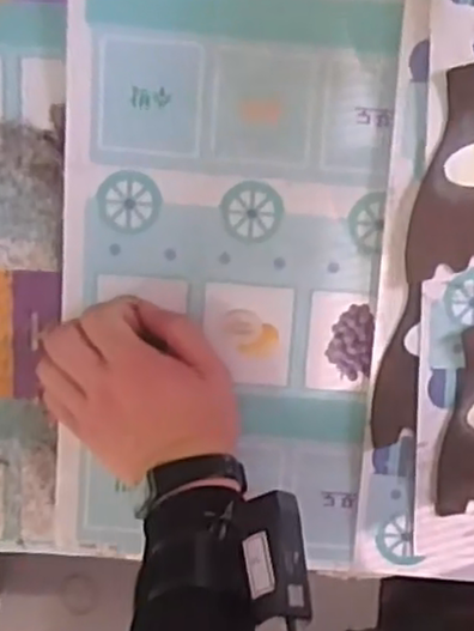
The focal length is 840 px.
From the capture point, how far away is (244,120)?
21.08 inches

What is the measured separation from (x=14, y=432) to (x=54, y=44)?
10.35 inches

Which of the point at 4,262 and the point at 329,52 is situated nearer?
the point at 329,52

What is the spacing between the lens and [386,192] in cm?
53.2

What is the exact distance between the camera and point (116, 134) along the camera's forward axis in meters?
0.538

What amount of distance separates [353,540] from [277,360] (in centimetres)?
13.9

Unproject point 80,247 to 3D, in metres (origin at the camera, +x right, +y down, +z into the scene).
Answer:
(-0.101, -0.045, 0.561)

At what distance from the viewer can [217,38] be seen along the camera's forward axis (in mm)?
523

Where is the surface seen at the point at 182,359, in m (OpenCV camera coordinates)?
(-0.034, 0.028, 0.550)

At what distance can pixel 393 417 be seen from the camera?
1.837 ft

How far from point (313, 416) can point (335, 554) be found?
10.2 centimetres

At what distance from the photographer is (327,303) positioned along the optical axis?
21.88 inches

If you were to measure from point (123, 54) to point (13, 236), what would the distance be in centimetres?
13.9

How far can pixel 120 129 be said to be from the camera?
537 millimetres

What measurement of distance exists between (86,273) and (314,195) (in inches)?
6.23

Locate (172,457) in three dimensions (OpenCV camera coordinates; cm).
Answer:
(-4.0, 9.1, 54.5)

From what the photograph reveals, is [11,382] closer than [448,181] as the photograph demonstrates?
No

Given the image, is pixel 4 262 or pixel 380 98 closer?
pixel 380 98

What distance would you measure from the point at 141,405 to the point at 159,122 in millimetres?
178

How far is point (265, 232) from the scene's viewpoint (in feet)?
1.802

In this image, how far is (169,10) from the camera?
0.518 meters
